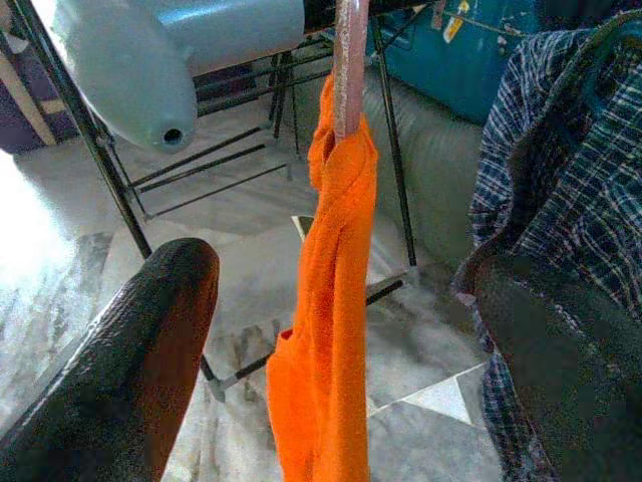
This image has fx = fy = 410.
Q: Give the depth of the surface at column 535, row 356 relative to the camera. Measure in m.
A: 0.075 m or so.
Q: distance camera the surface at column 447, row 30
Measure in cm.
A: Around 72.2 cm.
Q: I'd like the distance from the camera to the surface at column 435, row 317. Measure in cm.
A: About 97.5 cm.
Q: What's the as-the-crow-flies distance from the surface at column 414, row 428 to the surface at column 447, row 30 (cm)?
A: About 75.6 cm apart.
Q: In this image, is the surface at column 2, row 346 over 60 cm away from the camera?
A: yes
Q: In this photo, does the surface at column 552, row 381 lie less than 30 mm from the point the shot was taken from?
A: no
